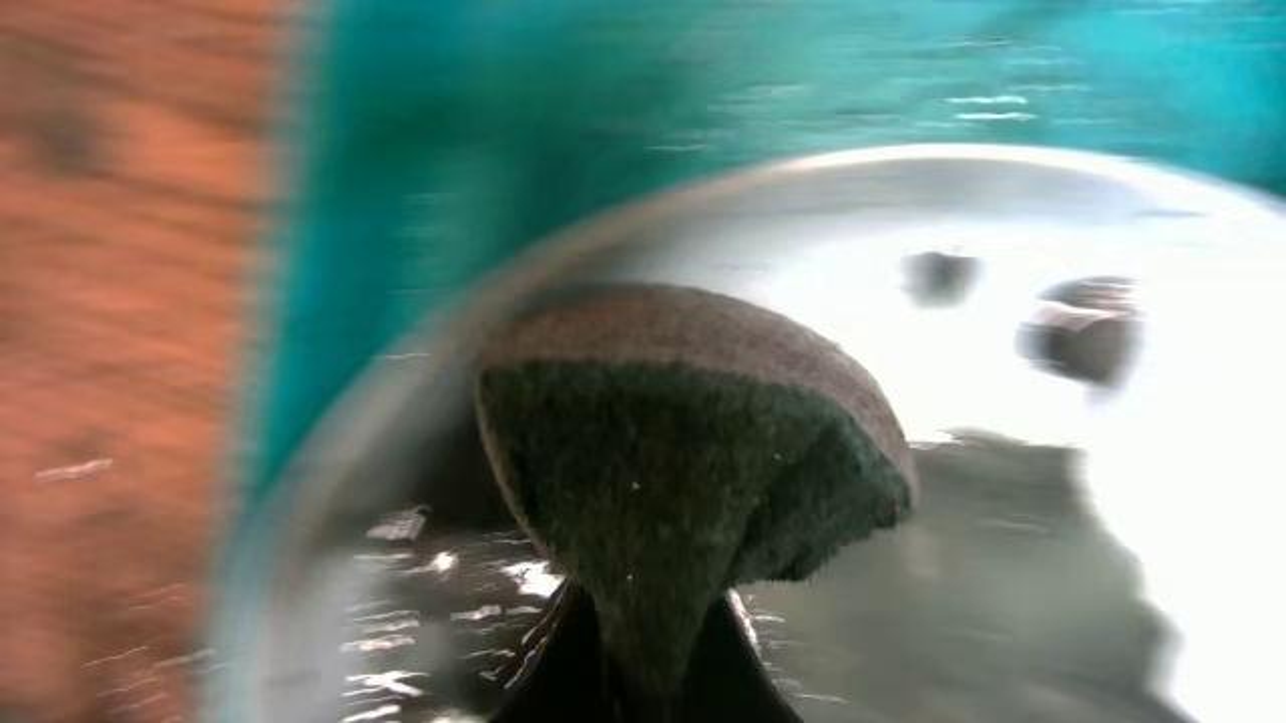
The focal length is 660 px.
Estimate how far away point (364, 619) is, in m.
0.105
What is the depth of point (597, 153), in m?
0.089
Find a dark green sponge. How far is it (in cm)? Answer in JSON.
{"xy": [698, 450], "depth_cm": 7.1}
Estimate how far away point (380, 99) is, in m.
0.089
